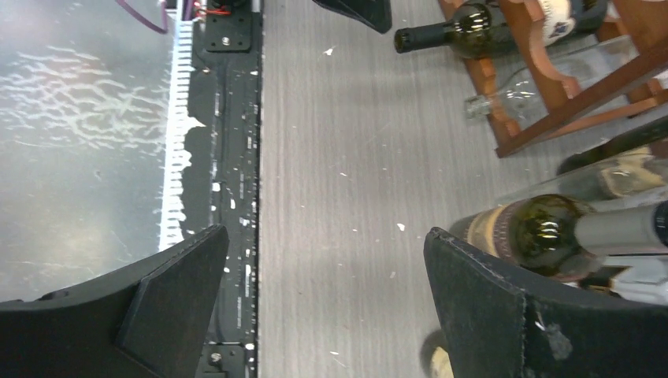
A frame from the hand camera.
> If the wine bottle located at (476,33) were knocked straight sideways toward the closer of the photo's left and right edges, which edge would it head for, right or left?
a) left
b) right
b)
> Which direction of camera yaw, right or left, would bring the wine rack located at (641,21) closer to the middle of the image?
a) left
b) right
b)
